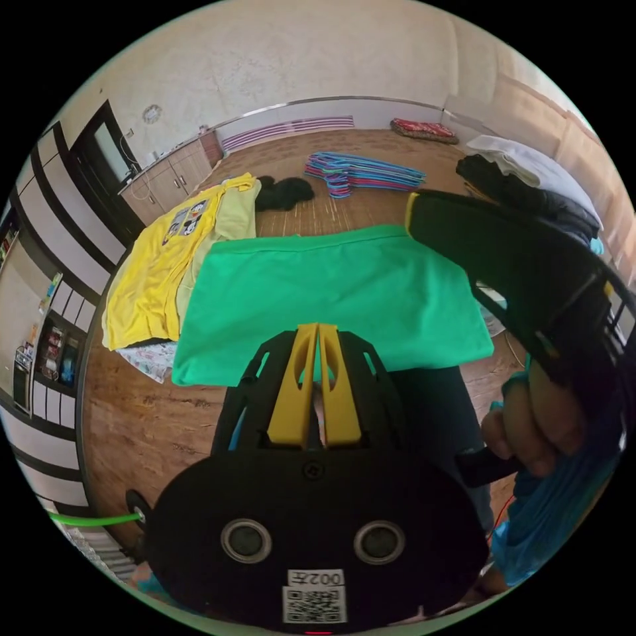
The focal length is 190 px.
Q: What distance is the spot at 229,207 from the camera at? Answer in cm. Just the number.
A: 46.7
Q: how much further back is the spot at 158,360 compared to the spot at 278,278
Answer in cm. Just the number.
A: 15.5
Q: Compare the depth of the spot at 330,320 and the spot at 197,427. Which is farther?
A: spot at 197,427
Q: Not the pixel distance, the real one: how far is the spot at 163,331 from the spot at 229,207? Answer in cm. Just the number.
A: 40.2
